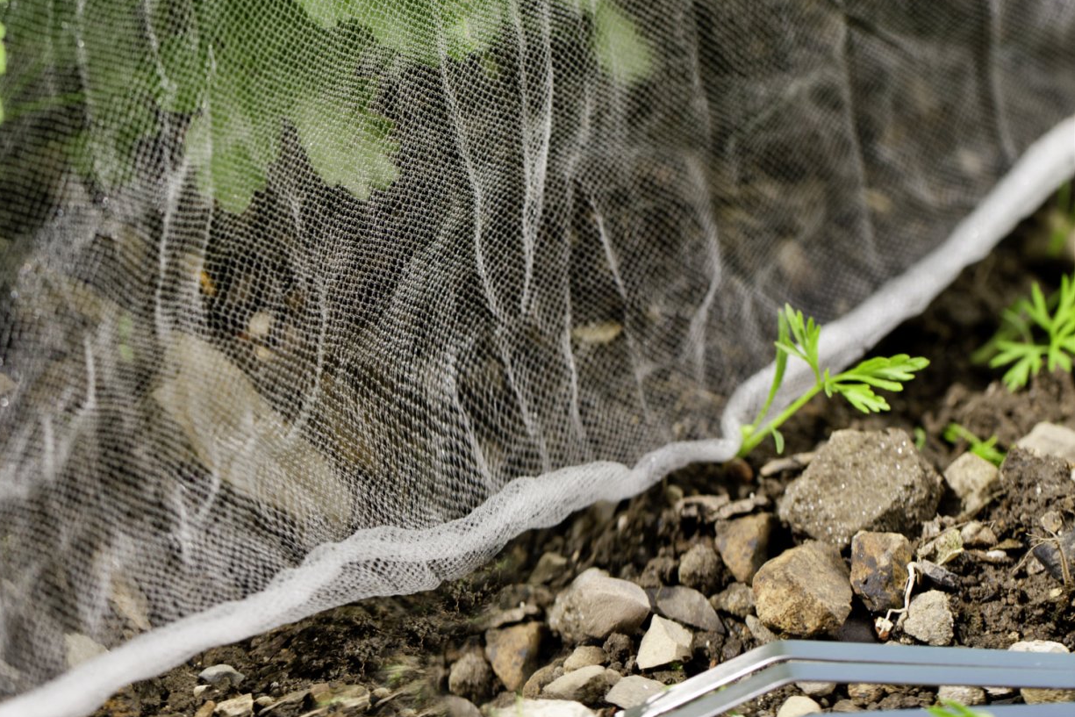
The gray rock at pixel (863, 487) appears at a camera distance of 526 mm.
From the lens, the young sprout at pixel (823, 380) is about 538 mm away.
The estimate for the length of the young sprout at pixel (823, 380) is 51 mm.
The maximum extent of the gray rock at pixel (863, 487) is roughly 40 mm.
